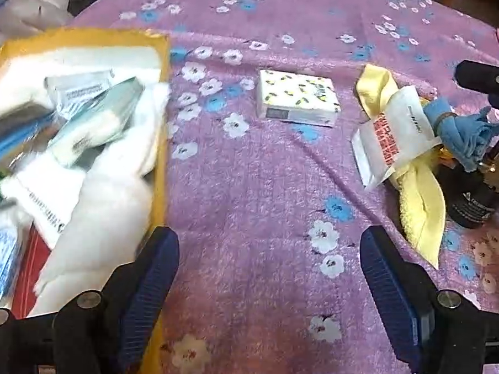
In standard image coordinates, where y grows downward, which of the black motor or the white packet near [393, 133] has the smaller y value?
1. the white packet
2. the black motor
1
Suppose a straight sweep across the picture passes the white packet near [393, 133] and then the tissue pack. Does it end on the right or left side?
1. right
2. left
2
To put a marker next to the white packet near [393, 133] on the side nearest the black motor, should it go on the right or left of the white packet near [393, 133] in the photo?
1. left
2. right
2
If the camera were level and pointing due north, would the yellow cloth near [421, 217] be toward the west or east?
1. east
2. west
1
